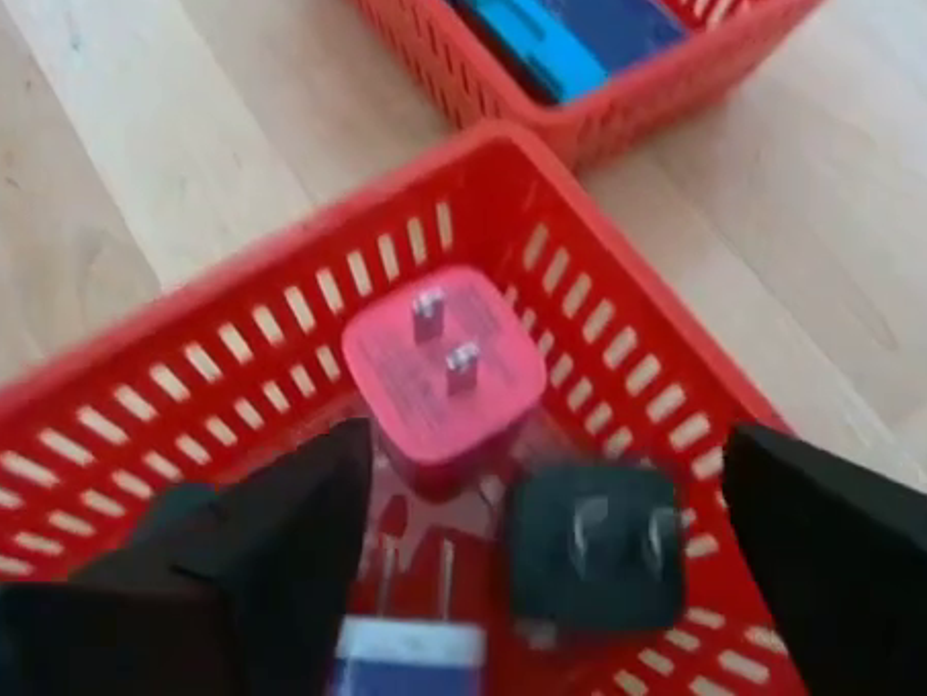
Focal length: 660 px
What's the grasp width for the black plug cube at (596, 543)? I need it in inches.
About 1.3 in, judging by the image.
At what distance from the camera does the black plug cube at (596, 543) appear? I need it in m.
0.117 m, roughly.
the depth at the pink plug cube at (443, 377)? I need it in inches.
5.0 in or so.
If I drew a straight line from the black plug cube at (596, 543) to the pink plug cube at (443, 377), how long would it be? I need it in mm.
It comes to 41 mm.
